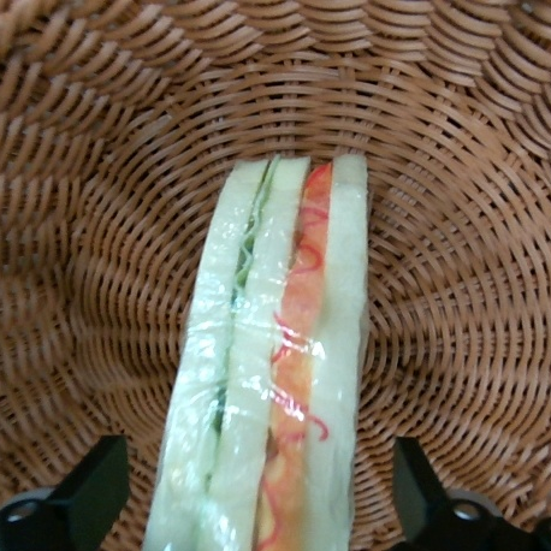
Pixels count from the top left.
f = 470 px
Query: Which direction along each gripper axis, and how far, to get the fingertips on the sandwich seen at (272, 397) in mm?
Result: You'd move 5 mm right, 33 mm up and 40 mm back.
